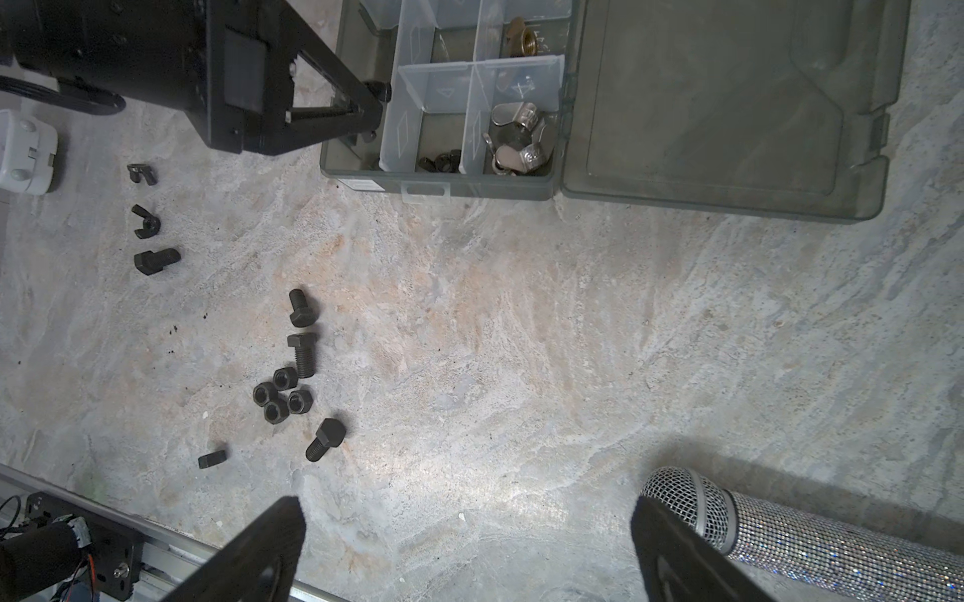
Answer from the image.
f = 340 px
What lateral correction lines the TCP up with the bolt near x=329, y=435? Round it. 12cm left, approximately.
How far into the scene is the bolt near x=329, y=435, counting from the camera? Round it. Its depth is about 31cm.
